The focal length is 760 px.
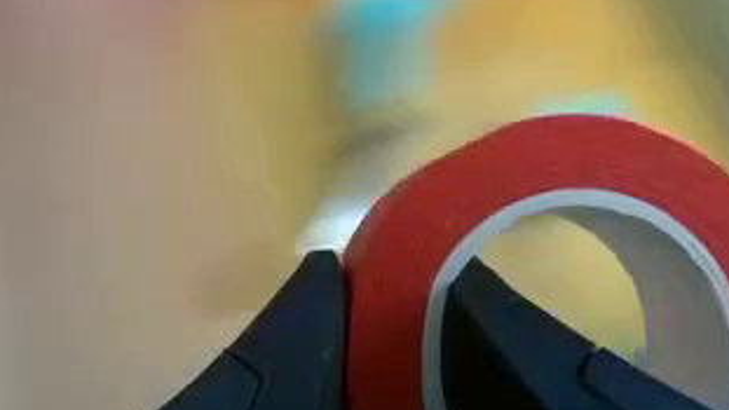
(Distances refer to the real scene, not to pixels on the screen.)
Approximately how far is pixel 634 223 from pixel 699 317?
0.059ft

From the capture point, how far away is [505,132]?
3.96 inches

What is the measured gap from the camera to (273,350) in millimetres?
76

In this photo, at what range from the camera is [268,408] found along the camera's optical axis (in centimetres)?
6.5

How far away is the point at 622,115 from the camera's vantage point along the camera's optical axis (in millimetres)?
370

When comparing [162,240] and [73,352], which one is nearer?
[73,352]

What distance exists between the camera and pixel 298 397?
0.067 meters

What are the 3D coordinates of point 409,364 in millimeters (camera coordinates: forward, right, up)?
(96, 5, -20)

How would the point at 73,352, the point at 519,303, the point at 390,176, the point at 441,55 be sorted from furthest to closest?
the point at 441,55
the point at 390,176
the point at 73,352
the point at 519,303

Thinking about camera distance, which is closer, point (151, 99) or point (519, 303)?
point (519, 303)

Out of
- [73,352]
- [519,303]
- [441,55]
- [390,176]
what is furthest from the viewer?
[441,55]

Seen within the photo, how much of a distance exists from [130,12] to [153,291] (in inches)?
4.37

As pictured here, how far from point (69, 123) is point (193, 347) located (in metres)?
0.090

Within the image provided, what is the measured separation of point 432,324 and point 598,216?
3.0cm

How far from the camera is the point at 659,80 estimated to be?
1.281ft

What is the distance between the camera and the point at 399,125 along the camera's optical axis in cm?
31.5

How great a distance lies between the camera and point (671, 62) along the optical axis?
0.399 metres

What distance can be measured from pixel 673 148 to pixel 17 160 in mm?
214

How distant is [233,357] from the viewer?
7.5 centimetres

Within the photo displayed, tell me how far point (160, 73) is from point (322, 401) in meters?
0.237

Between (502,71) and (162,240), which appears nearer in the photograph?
(162,240)

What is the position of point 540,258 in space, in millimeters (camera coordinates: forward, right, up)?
(313, 71, -21)

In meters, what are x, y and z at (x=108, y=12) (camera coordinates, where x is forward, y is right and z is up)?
(0.283, -0.098, 0.074)
